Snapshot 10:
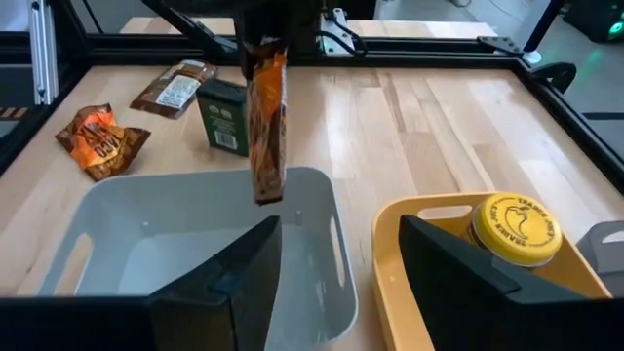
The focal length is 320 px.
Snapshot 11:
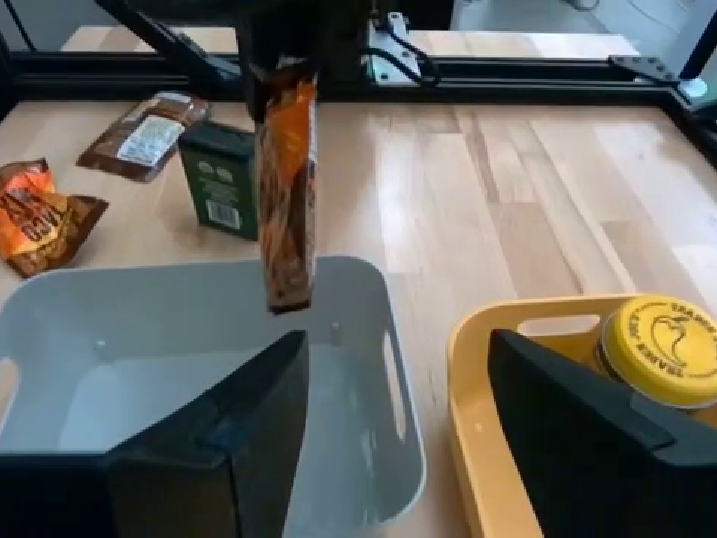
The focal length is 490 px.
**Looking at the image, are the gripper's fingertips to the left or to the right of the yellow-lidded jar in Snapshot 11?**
Left.

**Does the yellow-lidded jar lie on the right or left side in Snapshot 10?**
Right.

